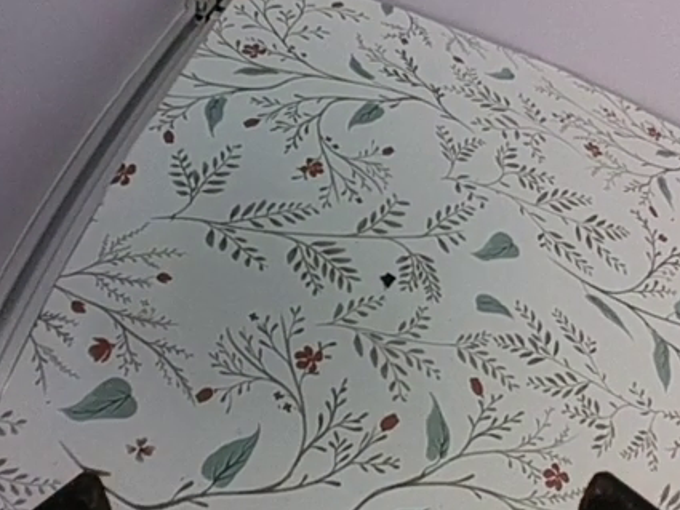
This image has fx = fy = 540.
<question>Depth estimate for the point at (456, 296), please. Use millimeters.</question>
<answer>288</answer>
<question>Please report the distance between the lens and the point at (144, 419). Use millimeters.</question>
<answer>221</answer>
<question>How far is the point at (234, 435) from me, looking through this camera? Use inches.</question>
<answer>8.9</answer>
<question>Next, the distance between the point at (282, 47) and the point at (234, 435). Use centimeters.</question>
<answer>25.9</answer>
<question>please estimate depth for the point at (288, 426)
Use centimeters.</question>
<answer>23.5</answer>
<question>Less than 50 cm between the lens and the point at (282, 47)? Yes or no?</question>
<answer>yes</answer>
